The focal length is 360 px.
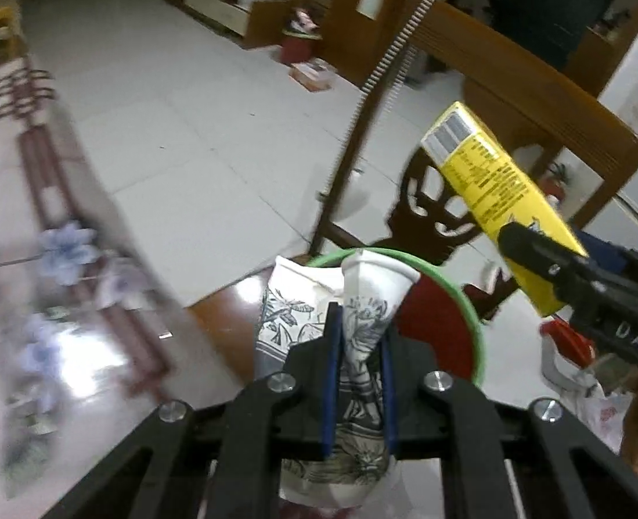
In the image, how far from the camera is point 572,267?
12.0cm

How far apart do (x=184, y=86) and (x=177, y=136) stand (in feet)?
1.538

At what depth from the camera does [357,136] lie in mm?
550

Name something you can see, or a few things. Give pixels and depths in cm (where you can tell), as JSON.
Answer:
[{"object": "crumpled white paper cup", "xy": [365, 300], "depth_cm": 11.2}, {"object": "glossy floral cover", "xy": [34, 265]}, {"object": "carton", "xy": [498, 190], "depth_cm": 16.7}, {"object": "green-rimmed red bin", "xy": [472, 318], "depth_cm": 39.7}]

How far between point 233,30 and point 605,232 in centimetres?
260.1

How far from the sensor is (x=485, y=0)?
2.260 meters

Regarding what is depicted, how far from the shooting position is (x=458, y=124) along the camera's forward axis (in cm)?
18.2

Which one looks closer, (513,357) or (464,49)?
(464,49)

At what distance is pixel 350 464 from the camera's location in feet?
0.318

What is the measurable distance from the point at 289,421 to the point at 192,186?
1.350 m

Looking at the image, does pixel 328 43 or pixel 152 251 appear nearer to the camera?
pixel 152 251

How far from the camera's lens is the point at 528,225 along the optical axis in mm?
155

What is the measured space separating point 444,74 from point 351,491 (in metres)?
3.253

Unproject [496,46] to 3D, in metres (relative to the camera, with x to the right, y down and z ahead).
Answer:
(0.231, -0.281, 0.369)

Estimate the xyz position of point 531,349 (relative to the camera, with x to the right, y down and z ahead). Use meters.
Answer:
(0.818, 0.377, 1.197)

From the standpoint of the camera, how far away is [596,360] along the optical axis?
3.457 ft

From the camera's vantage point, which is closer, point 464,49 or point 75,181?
point 75,181

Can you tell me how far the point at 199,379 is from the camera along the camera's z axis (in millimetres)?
227
